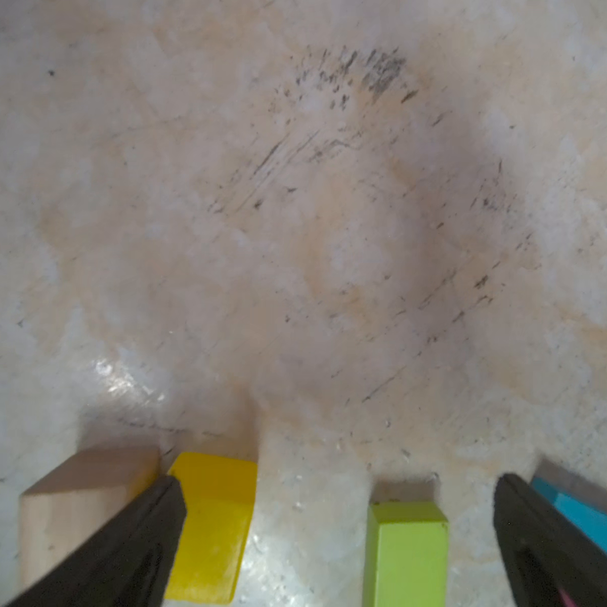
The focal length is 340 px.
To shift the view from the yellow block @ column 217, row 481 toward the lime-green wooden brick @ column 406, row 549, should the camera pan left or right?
right
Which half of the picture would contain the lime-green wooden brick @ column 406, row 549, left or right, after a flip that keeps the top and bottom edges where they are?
left
